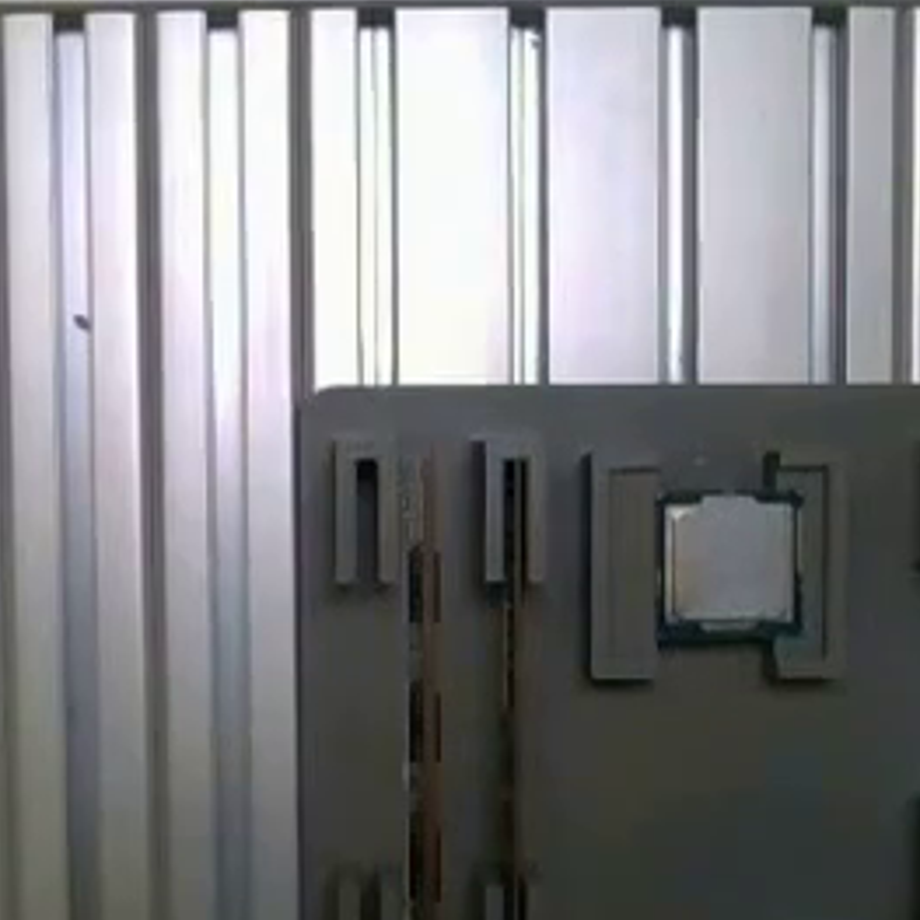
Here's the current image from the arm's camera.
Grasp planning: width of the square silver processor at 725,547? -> 3.4 centimetres.
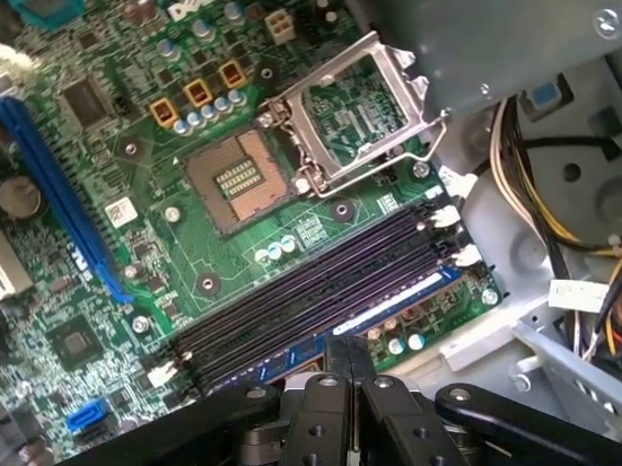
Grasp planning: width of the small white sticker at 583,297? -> 1.3 centimetres.
